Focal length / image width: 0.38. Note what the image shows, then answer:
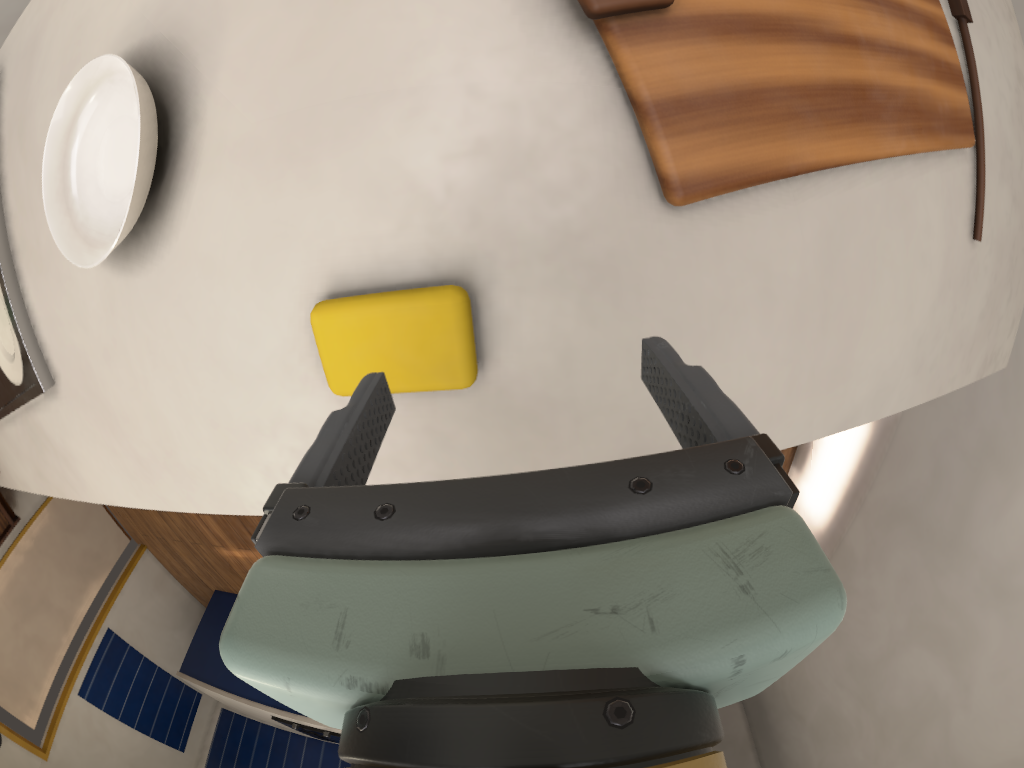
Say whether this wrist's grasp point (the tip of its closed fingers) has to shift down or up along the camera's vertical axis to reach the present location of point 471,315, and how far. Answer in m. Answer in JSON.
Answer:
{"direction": "up", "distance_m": 0.043}

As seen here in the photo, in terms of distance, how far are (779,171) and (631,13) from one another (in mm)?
148

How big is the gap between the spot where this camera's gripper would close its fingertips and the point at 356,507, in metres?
0.101

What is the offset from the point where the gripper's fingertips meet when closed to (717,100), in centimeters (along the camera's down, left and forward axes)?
(-18.0, -13.3, 1.4)

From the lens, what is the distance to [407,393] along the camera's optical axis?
30.5 cm

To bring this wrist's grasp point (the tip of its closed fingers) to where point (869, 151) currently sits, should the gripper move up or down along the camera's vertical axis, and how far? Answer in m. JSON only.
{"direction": "up", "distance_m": 0.188}

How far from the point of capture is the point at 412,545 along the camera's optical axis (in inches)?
2.50

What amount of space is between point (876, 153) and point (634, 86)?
0.232 metres

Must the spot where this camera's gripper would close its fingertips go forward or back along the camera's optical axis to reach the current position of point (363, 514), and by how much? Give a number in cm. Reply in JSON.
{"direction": "back", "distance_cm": 9.3}

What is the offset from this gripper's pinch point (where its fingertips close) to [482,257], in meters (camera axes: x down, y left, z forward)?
(-0.082, 0.021, 0.090)

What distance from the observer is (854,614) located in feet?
3.212

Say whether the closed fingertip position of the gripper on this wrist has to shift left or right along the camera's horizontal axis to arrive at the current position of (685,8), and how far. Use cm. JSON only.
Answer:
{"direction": "right", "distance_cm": 11.1}

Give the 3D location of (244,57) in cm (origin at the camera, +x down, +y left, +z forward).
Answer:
(-24.3, 19.9, 16.2)

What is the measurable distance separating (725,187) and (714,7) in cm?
13.5

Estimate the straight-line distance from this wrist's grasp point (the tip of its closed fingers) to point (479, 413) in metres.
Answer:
0.157

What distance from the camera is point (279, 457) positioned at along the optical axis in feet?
1.113

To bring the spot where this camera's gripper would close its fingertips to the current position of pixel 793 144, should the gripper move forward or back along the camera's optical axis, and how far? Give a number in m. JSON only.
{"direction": "forward", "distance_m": 0.023}

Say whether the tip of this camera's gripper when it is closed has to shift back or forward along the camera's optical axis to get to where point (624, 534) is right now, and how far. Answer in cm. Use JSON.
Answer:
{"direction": "back", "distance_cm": 10.4}

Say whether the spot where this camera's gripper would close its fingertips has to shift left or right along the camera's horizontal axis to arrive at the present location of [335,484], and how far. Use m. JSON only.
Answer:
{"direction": "left", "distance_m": 0.055}

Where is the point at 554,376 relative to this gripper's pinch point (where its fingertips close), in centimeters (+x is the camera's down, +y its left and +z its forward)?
(-0.2, -3.2, 13.7)
